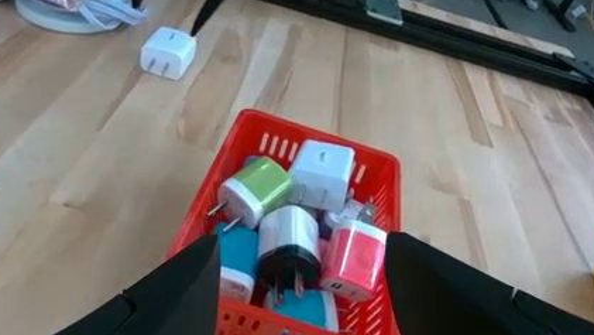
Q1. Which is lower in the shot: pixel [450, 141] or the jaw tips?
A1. In the shot, the jaw tips appear lower than pixel [450, 141].

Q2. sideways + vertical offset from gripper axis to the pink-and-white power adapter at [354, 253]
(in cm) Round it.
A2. Move 3cm to the right and 7cm down.

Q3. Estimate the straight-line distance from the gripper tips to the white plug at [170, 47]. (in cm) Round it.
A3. Approximately 35cm.

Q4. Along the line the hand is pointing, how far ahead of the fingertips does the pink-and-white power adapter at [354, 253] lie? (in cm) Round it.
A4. 12cm more.

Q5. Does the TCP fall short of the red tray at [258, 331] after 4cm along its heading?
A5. Yes.

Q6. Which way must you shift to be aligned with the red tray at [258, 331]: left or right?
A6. Looks like left.

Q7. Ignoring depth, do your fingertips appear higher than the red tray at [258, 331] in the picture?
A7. Yes.

